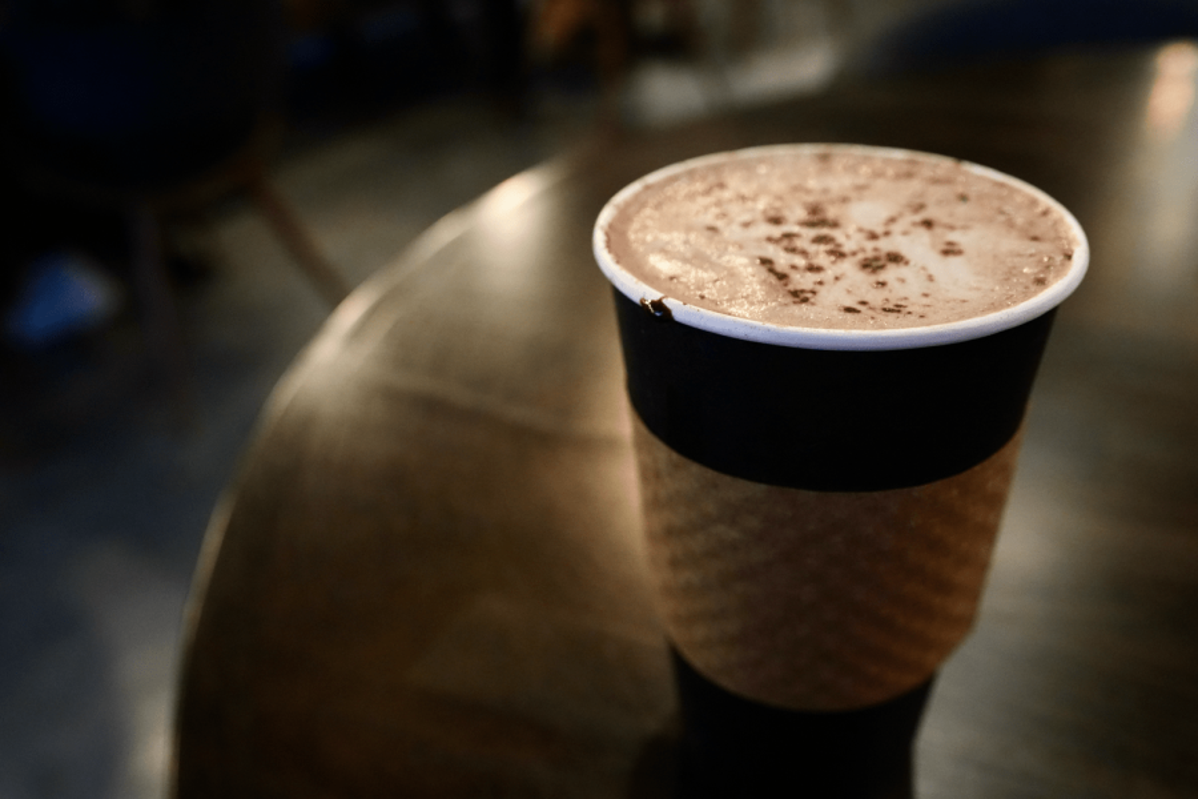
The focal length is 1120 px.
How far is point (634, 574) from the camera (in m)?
0.316
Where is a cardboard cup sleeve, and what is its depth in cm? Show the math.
Pixel: (817, 575)
Opposite edges: (652, 570), (983, 583)
Size in pixels = √((983 - 652)² + (583 - 570)²) = 331 px
Actual size ≈ 6.7 cm
Depth = focal length × actual size / size in pixels = 1120 × 6.7 / 331 = 22.7 cm
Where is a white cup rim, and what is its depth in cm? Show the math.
Pixel: (840, 334)
Opposite edges: (597, 255), (1080, 282)
Size in pixels = √((1080 - 597)² + (282 - 255)²) = 484 px
Actual size ≈ 8.3 cm
Depth = focal length × actual size / size in pixels = 1120 × 8.3 / 484 = 19.2 cm
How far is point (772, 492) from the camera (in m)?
0.212
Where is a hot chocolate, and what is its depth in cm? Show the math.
Pixel: (840, 237)
Opposite edges: (604, 229), (1084, 245)
Size in pixels = √((1084 - 604)² + (245 - 229)²) = 480 px
Actual size ≈ 10.2 cm
Depth = focal length × actual size / size in pixels = 1120 × 10.2 / 480 = 23.8 cm
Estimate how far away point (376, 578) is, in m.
0.320
